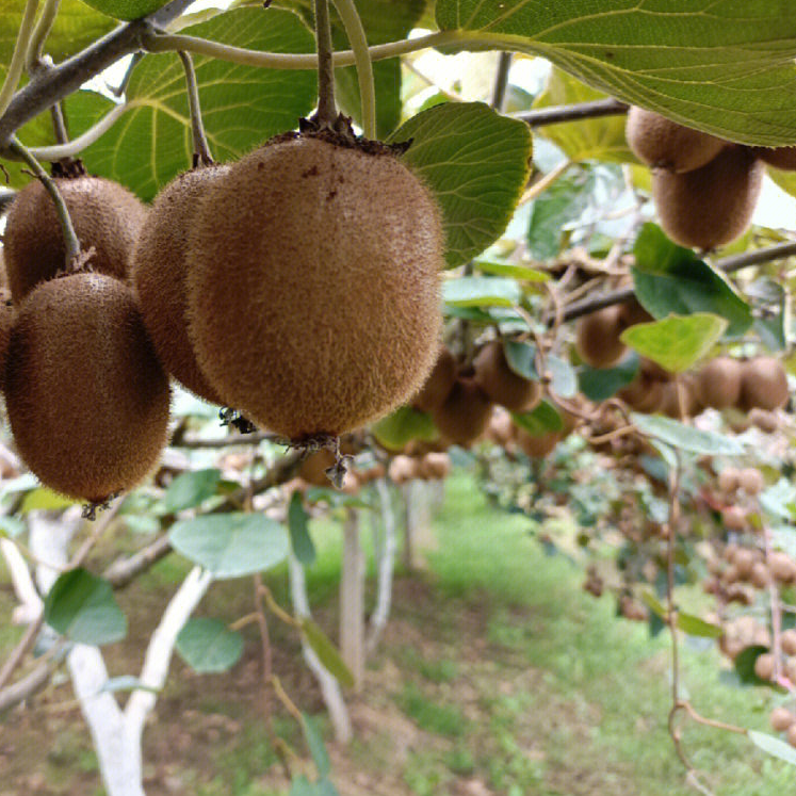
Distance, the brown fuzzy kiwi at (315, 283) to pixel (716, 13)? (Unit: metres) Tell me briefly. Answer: The actual distance between the brown fuzzy kiwi at (315, 283) and pixel (716, 13) is close to 0.106m.
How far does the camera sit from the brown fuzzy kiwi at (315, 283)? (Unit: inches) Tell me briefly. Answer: The brown fuzzy kiwi at (315, 283) is at a depth of 10.2in.
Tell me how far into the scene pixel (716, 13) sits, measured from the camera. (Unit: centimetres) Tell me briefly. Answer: Pixel (716, 13) lies at roughly 26.2cm from the camera.
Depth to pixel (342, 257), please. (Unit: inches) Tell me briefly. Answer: The distance between the lens and pixel (342, 257) is 10.2in.
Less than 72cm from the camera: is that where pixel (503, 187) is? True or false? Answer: True
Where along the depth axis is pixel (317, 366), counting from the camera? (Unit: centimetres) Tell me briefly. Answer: The z-distance from the camera to pixel (317, 366) is 26.1cm.
